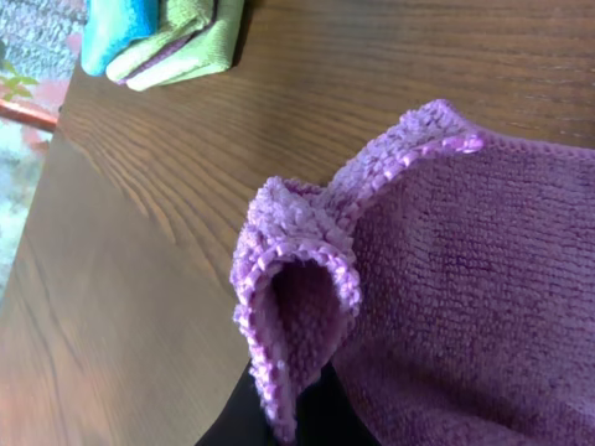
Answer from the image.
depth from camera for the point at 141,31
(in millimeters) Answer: 300
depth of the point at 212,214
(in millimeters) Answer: 297
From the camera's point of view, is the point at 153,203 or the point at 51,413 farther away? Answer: point at 51,413
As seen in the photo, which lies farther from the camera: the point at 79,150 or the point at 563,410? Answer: point at 79,150
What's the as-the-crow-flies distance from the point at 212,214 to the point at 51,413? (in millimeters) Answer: 348
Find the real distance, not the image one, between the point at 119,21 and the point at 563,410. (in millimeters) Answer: 361
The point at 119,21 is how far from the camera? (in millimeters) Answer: 311
